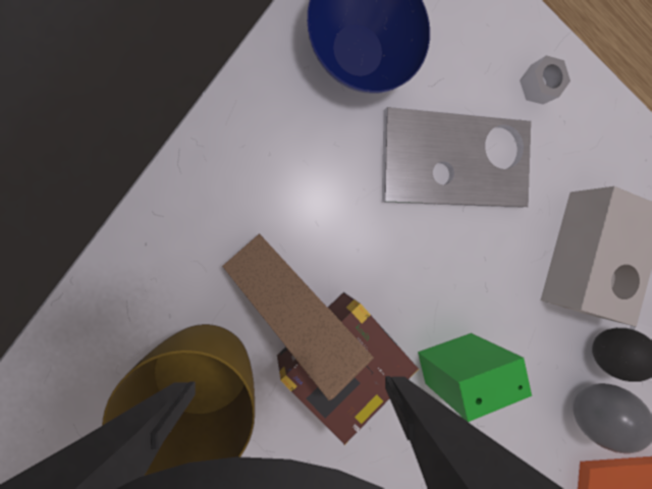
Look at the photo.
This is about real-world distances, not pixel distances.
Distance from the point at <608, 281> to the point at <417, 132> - 24.1 centimetres
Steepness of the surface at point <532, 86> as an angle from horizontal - 90 degrees
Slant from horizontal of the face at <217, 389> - 0 degrees
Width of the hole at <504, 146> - 4.6 centimetres
